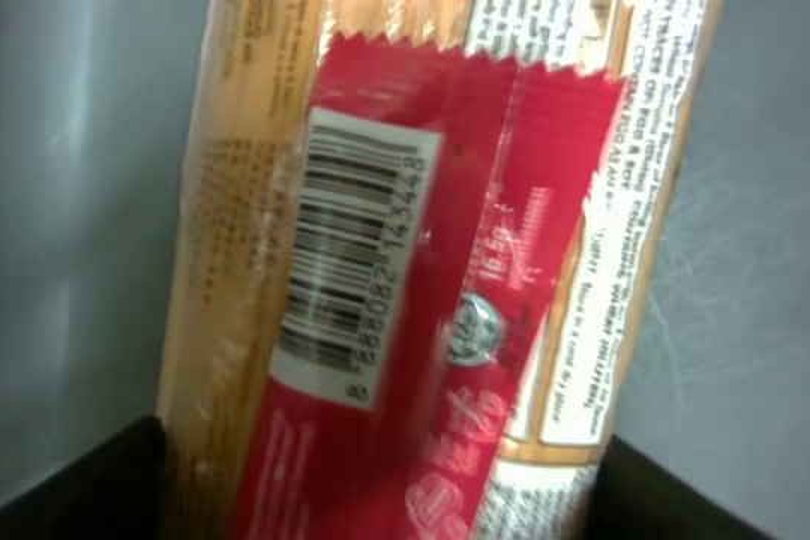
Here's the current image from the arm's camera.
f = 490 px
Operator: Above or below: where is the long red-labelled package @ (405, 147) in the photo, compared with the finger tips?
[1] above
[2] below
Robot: [1] above
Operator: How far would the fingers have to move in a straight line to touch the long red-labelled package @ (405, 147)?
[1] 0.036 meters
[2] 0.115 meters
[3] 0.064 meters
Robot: [3] 0.064 meters
